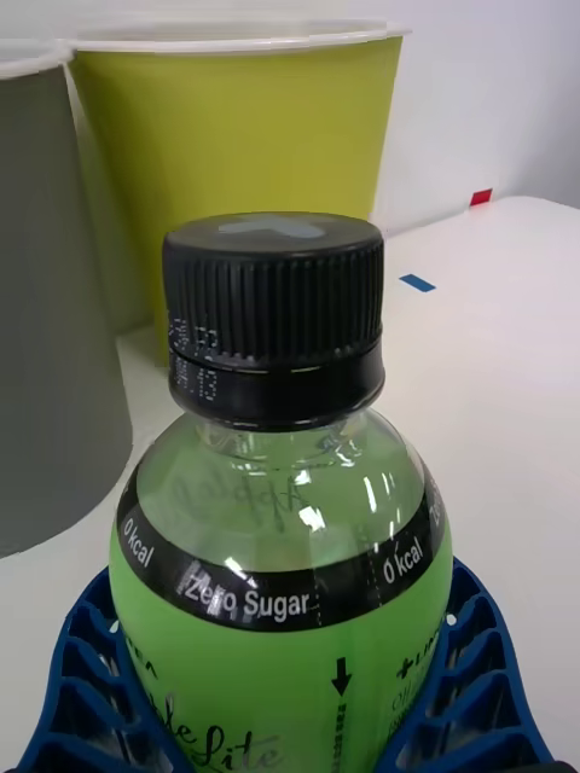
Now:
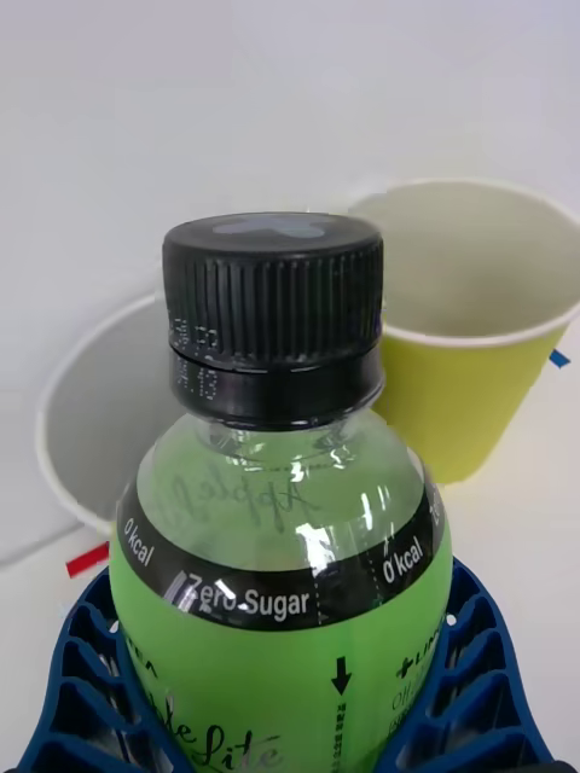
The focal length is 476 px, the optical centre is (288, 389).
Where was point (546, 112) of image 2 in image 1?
out of view
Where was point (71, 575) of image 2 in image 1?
out of view
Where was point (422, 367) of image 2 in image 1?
[180, 117]
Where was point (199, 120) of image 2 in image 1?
out of view
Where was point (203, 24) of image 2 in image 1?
out of view
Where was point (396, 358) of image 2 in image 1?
[144, 102]
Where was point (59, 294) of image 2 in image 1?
out of view
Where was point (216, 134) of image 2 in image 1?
out of view
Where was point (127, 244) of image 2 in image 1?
out of view
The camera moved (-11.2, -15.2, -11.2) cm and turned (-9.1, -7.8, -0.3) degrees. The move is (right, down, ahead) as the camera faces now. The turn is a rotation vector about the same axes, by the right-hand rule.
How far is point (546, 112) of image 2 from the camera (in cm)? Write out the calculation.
Same point in image 1: out of view, so can't triangulate
Depth by eye ≈ 45.0 cm
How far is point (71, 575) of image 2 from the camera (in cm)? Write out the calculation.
Same point in image 1: out of view, so can't triangulate
Depth by eye ≈ 46.3 cm
